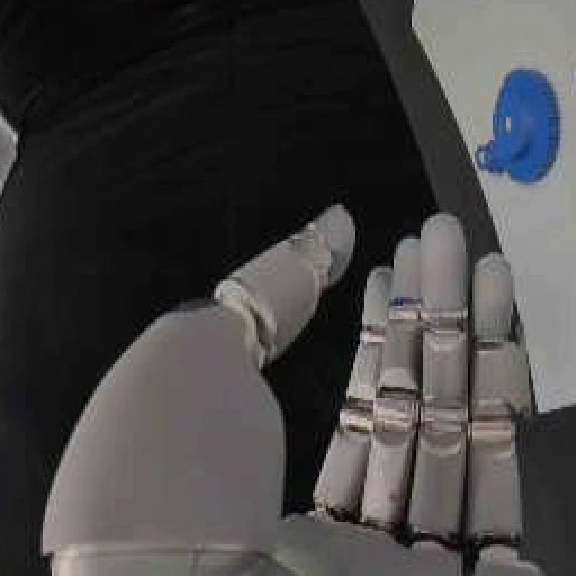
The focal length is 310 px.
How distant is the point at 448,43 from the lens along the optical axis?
0.834 ft

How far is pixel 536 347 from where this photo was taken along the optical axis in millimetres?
179

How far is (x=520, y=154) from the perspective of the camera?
0.157 m

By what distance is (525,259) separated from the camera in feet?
0.618

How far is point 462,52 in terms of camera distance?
232mm

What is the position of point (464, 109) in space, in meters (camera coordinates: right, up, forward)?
(0.167, 0.144, 0.253)

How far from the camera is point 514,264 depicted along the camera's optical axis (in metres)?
0.208

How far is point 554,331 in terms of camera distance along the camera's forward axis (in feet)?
0.518

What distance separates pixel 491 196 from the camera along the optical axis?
229mm

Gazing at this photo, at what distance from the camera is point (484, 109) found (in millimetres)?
216
